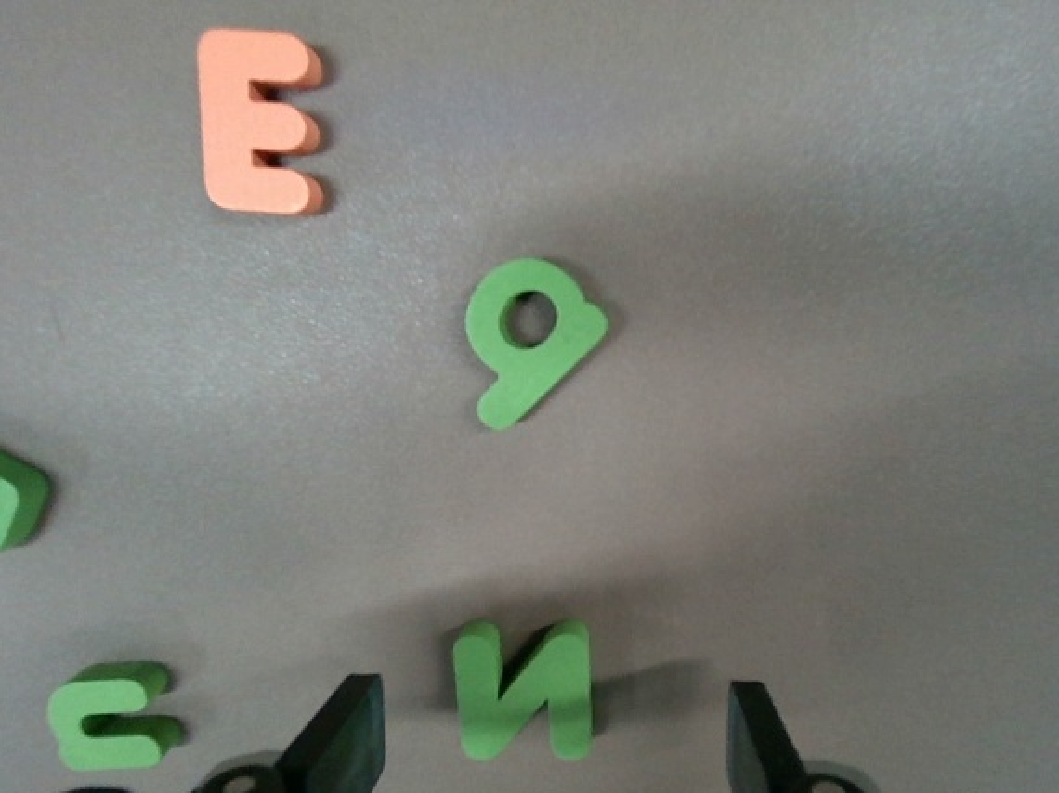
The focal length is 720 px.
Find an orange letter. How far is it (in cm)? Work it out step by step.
Location: (249, 129)
Edges: (202, 123), (313, 121)
Size in pixels = √((313 - 202)² + (123 - 121)²) = 111 px
Physical size ≈ 2.1 cm
Depth = focal length · physical size / size in pixels = 720 · 2.1 / 111 = 13.6 cm
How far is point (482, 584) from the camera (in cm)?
16.2
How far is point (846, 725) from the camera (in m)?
0.170
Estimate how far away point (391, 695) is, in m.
0.169
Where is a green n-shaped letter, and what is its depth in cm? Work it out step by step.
Location: (496, 706)
Edges: (458, 692), (590, 689)
Size in pixels = √((590 - 458)² + (692 - 689)²) = 132 px
Physical size ≈ 2.9 cm
Depth = focal length · physical size / size in pixels = 720 · 2.9 / 132 = 15.8 cm
